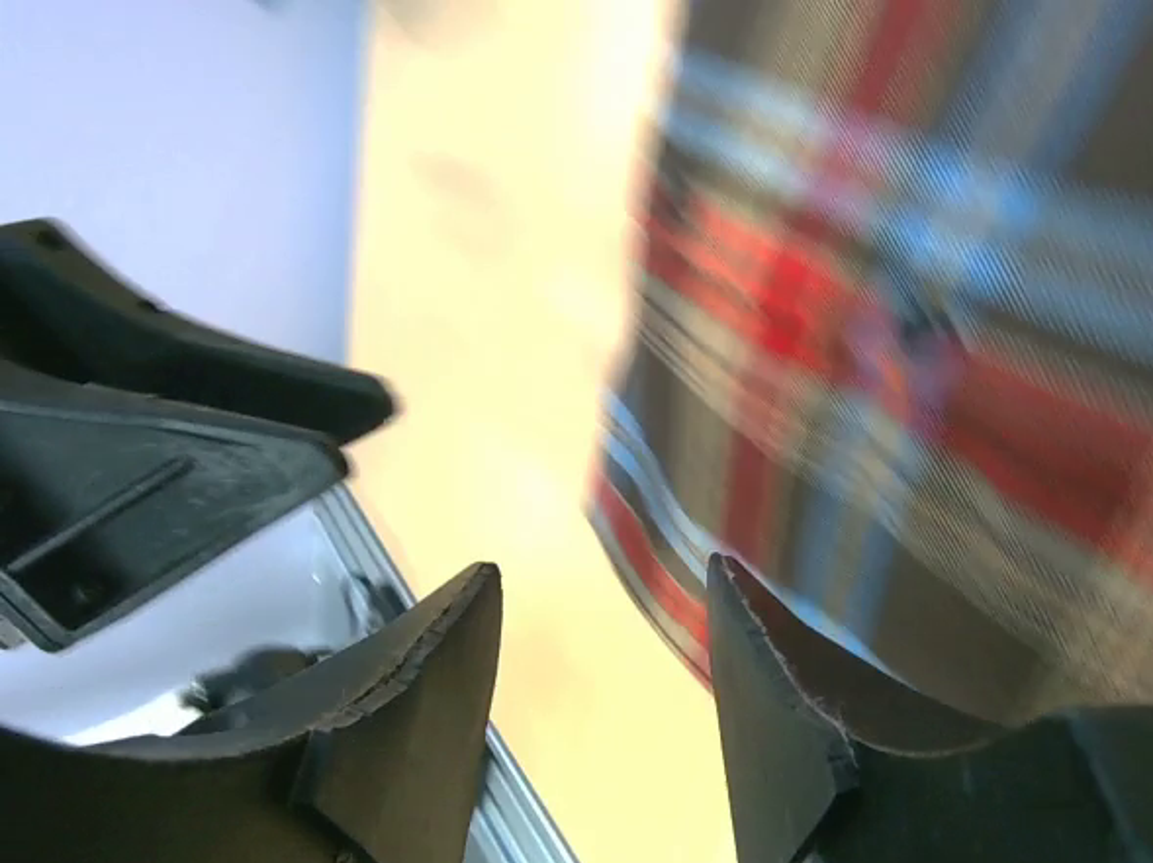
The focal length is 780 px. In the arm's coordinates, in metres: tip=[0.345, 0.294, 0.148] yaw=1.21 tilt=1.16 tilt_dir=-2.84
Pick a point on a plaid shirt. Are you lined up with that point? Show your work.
Plaid shirt: pixel (936, 382)
Going straight down, the gripper lands at: (864, 538)
Error right in the picture ~ 0.021 m
Error up in the picture ~ 0.038 m
Picture right, in the arm's axes = (cos(yaw), sin(yaw)) = (cos(1.21), sin(1.21)) = (0.353, 0.936)
Picture up, in the arm's axes = (-sin(yaw), cos(yaw)) = (-0.936, 0.353)
Move = error right * picture right + error up * picture up = 0.021 * (0.353, 0.936) + 0.038 * (-0.936, 0.353) = (-0.028, 0.033) m
Target = tip + move = (0.345, 0.294) + (-0.028, 0.033) = (0.317, 0.327) m
Length of the move = sqrt((-0.028)**2 + 0.033**2) = 0.043 m
Lined up (within 0.02 m)? 0.043 >= 0.02, so no
